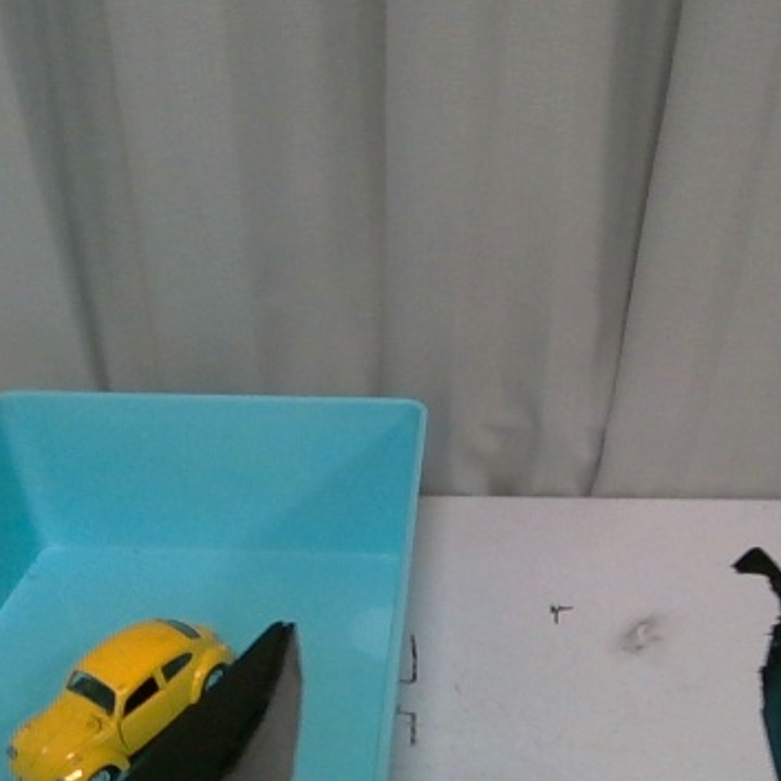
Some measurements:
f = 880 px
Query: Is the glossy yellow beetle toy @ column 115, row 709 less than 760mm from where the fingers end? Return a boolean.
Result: True
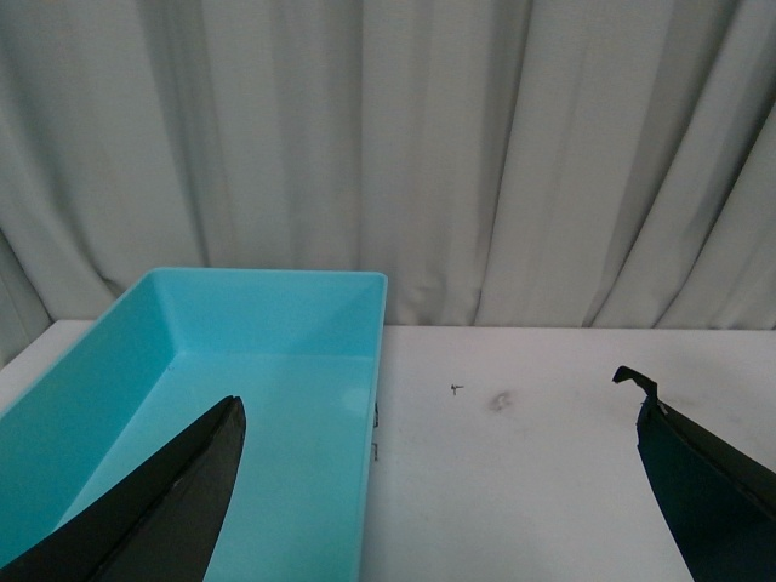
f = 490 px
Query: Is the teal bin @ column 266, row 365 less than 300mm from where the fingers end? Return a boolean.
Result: False
